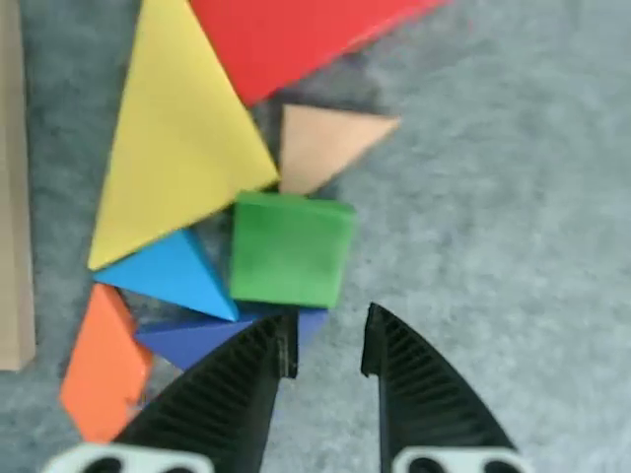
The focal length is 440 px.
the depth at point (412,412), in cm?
Approx. 8.7 cm
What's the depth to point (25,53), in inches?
Approx. 5.3 in
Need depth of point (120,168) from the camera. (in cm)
Approx. 13.5 cm
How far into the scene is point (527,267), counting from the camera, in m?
Approx. 0.152 m
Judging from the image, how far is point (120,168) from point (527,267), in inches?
Approx. 5.3 in
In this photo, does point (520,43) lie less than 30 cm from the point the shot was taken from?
Yes
